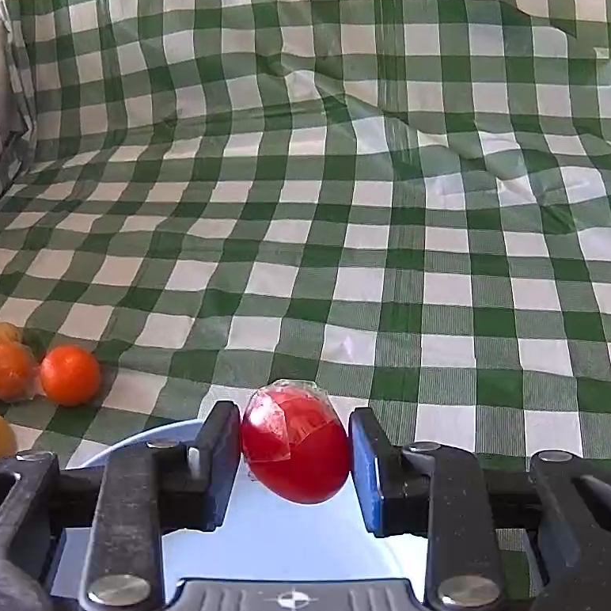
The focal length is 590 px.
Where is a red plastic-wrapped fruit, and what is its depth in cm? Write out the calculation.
Pixel: (294, 443)
Edges: (249, 465), (340, 422)
Size in pixels = sqrt((340 - 249)^2 + (465 - 422)^2) = 101 px
True size: about 2.2 cm
Depth = focal length * true size / size in pixels = 590 * 2.2 / 101 = 12.9 cm
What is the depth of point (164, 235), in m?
0.461
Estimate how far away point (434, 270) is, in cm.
40.9
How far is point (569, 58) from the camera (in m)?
0.482
